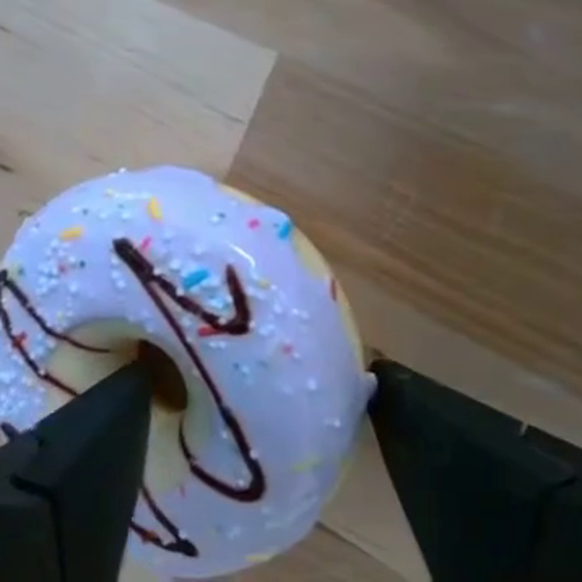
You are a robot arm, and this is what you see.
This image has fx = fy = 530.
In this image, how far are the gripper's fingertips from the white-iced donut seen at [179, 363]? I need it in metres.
0.028 meters.
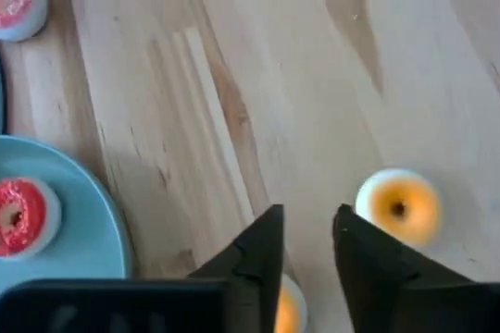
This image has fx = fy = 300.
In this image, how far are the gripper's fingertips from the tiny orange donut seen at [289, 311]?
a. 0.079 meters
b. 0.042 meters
a
